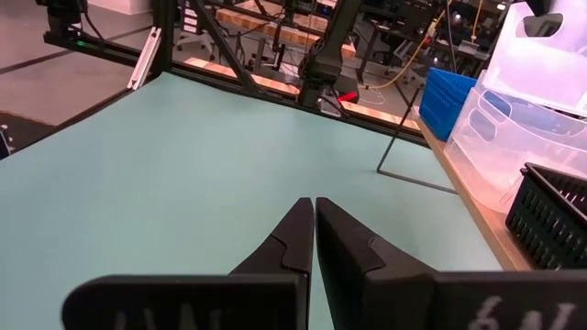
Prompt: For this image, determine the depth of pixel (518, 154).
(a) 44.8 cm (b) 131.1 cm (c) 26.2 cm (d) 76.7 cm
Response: c

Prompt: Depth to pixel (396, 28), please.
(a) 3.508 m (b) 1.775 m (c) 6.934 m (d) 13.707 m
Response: a

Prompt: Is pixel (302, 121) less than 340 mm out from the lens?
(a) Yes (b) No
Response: b

